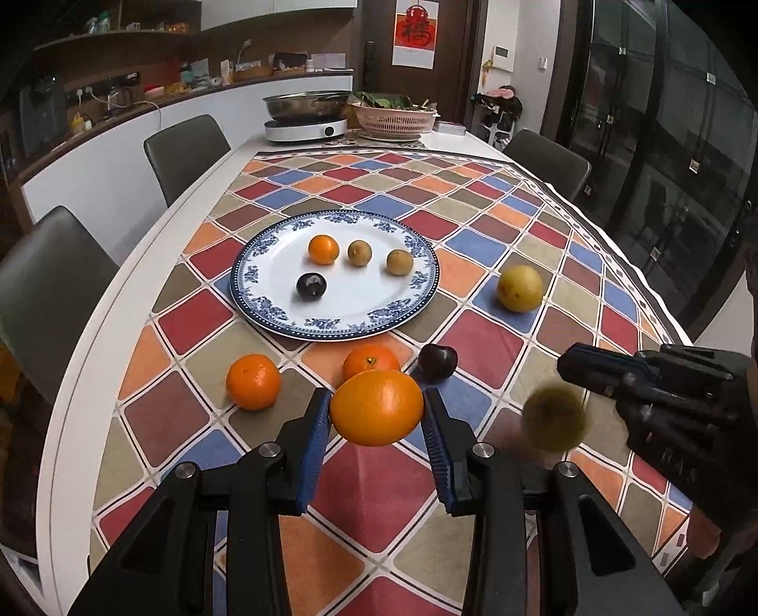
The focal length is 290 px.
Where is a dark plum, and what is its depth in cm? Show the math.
Location: (311, 285)
Endpoints: (296, 287), (326, 287)
Size in pixels = 326 - 296 = 30 px
Physical size: about 2.8 cm
Depth = focal length * physical size / size in pixels = 290 * 2.8 / 30 = 27.1 cm
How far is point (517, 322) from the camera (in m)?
0.268
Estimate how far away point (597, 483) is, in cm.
15.6
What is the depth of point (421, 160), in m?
0.605
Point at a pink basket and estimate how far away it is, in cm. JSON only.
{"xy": [396, 119], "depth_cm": 63.6}
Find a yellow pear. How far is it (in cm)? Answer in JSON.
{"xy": [519, 288], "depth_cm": 25.0}
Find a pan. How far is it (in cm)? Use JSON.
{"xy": [306, 106], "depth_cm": 60.9}
